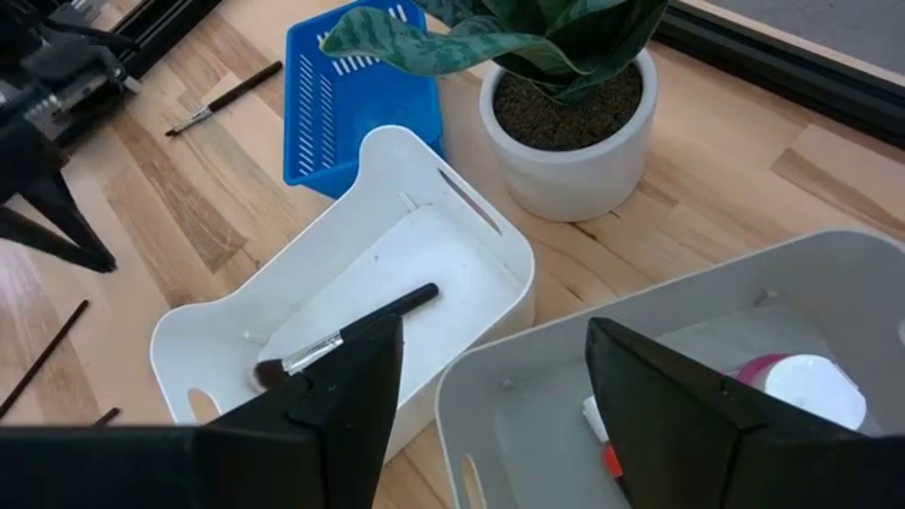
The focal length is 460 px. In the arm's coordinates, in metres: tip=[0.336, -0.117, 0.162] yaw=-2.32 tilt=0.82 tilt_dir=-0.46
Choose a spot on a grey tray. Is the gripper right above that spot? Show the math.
Grey tray: at (567, 382)
Going straight down, the gripper lands at: (560, 408)
Gap right in the image ≈ 0.005 m
Gap up in the image ≈ 0.013 m
Image right, in the arm's axes = (cos(yaw), sin(yaw)) = (cos(-2.32), sin(-2.32)) = (-0.681, -0.732)
Image up, in the arm's axes = (-sin(yaw), cos(yaw)) = (0.732, -0.681)
Move = gap right × image right + gap up × image up = 0.005 × (-0.681, -0.732) + 0.013 × (0.732, -0.681) = (0.006, -0.013) m
Target = tip + move = (0.336, -0.117) + (0.006, -0.013) = (0.342, -0.130) m
Length of the move = √(0.006² + (-0.013)²) = 0.014 m
Lined up (within 0.02 m)? 0.014 < 0.02, so yes
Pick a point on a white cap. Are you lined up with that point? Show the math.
White cap: at (792, 389)
Going straight down, the gripper lands at: (560, 408)
Gap right in the image ≈ 0.083 m
Gap up in the image ≈ -0.007 m, ignoring height (the point only appears above the landing spot because of the viewpoint)
Image right, in the arm's axes = (cos(yaw), sin(yaw)) = (cos(-2.32), sin(-2.32)) = (-0.681, -0.732)
Image up, in the arm's axes = (-sin(yaw), cos(yaw)) = (0.732, -0.681)
Move = gap right × image right + gap up × image up = 0.083 × (-0.681, -0.732) + (-0.007) × (0.732, -0.681) = (-0.062, -0.056) m
Target = tip + move = (0.336, -0.117) + (-0.062, -0.056) = (0.274, -0.173) m
Length of the move = √((-0.062)² + (-0.056)²) = 0.084 m
Lined up (within 0.02 m)? 0.084 ≥ 0.02, so no
